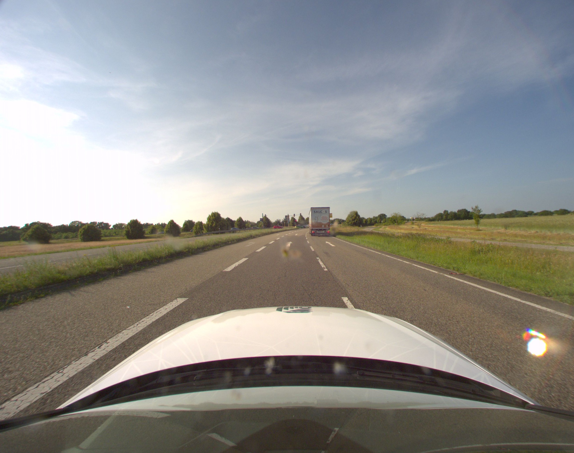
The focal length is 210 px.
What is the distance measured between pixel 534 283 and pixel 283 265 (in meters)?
6.93

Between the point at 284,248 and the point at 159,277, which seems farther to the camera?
the point at 284,248

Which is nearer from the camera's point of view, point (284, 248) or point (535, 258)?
point (535, 258)

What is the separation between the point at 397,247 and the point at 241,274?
11.2m

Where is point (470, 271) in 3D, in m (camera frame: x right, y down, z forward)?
(5.41, 1.37, 6.47)

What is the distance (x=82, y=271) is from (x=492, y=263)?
14115mm

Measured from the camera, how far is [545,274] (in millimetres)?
6401

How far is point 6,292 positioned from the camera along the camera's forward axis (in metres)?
4.67

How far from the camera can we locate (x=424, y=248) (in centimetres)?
1302

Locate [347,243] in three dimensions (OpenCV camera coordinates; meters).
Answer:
(4.79, 1.54, 18.12)

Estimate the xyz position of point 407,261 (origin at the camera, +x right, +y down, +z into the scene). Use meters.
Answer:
(4.82, 1.49, 8.88)

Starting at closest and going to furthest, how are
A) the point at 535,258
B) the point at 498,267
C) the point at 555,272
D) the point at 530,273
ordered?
the point at 555,272 < the point at 530,273 < the point at 498,267 < the point at 535,258

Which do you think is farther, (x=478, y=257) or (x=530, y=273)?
(x=478, y=257)

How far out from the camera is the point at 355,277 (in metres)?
6.32

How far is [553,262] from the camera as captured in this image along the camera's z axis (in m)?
7.96

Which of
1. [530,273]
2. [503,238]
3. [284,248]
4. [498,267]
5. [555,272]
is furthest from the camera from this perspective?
[503,238]

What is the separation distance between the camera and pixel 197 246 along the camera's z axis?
13.9m

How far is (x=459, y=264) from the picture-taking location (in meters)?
7.15

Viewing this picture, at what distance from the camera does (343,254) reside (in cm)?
1115

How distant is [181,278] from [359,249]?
1031 centimetres

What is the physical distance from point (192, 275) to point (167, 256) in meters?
4.61

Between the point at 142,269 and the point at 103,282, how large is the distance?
1.96 m

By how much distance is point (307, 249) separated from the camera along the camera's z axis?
13811 millimetres
